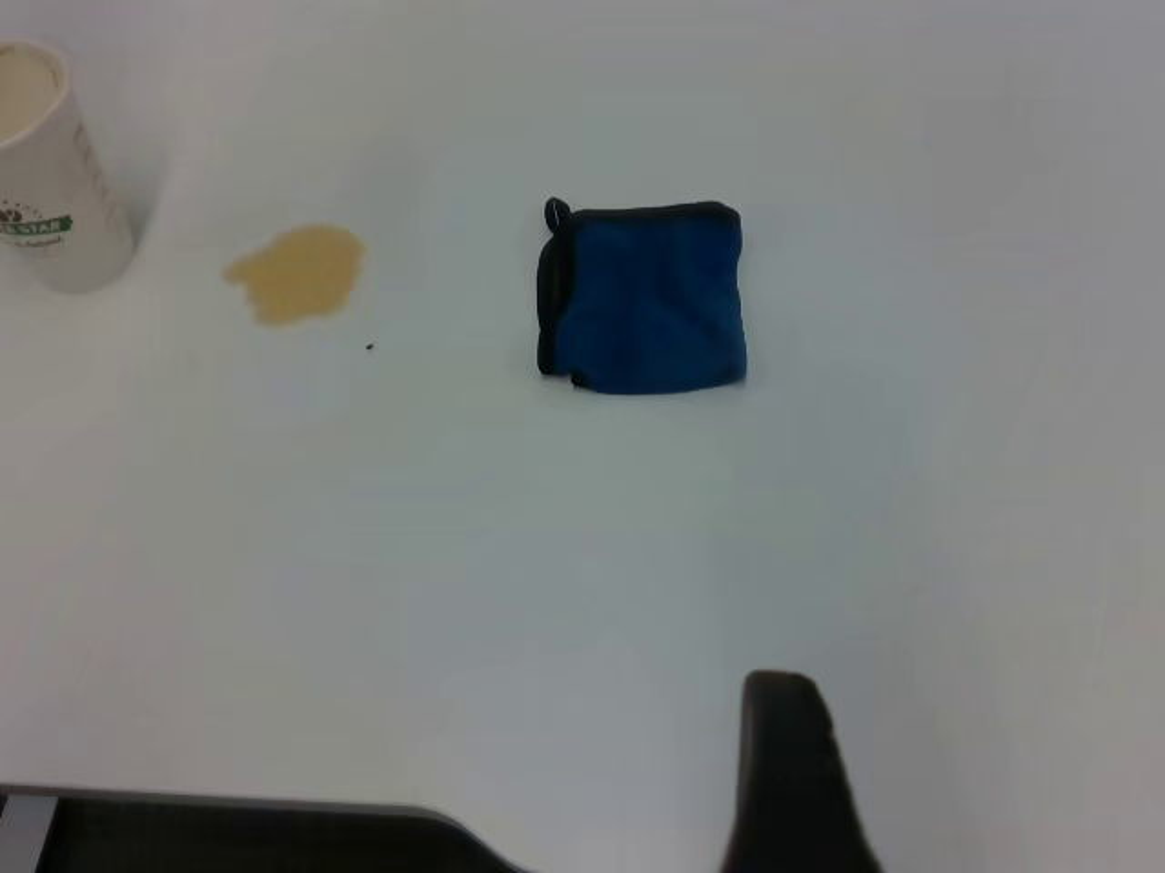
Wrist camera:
Planning a pinch grasp on the tea stain: how wide is it?
(A) 3.7 centimeters
(B) 7.3 centimeters
(C) 14.3 centimeters
(D) 27.9 centimeters
-> B
Before I pick it up, is the blue rag wider than 6 centimeters?
(A) No
(B) Yes
-> B
Which has the larger depth value, the cup or the tea stain?
(A) the tea stain
(B) the cup
-> A
Estimate how far from the lens the blue rag is.
(A) 37.1 centimeters
(B) 59.4 centimeters
(C) 23.2 centimeters
-> B
